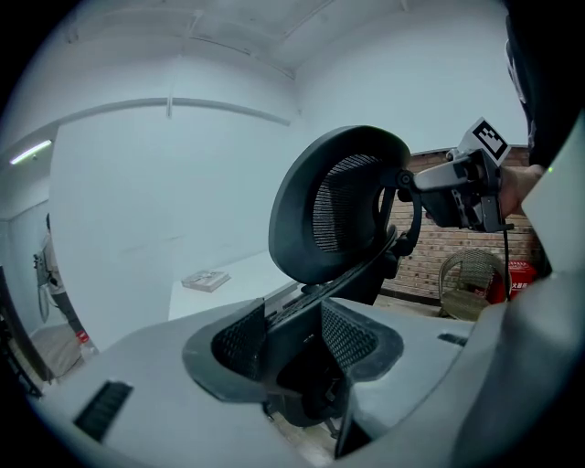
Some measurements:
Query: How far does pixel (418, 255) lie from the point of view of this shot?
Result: 1059 millimetres
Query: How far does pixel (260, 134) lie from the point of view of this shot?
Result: 1191 millimetres
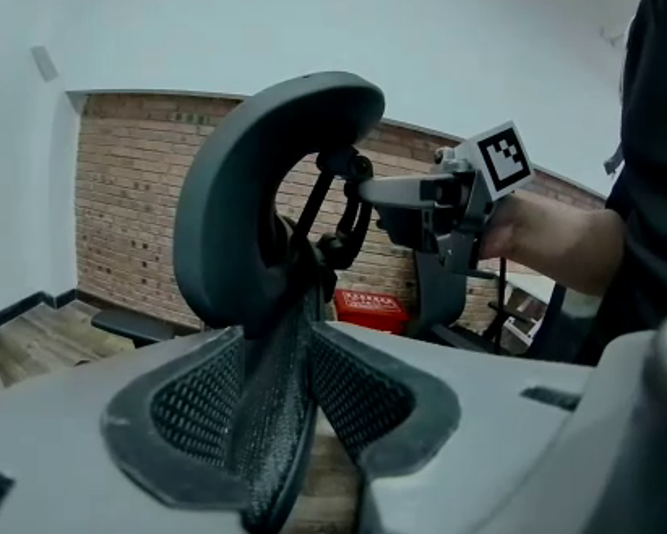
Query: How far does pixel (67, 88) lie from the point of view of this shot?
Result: 615 millimetres
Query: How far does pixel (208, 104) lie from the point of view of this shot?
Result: 957 millimetres
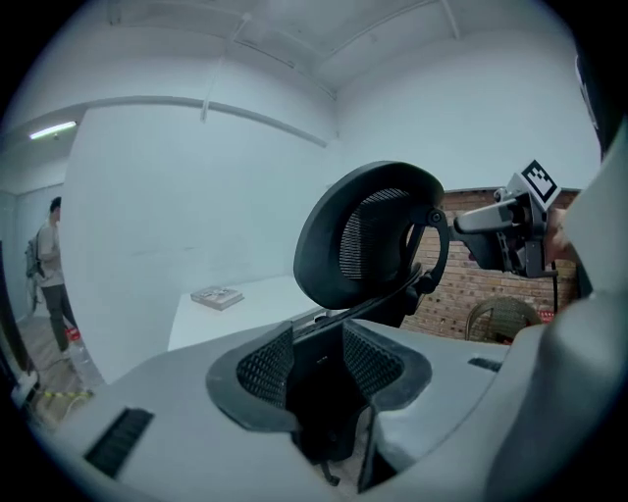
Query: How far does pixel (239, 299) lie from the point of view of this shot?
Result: 740 millimetres
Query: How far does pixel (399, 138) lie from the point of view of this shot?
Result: 1086 millimetres
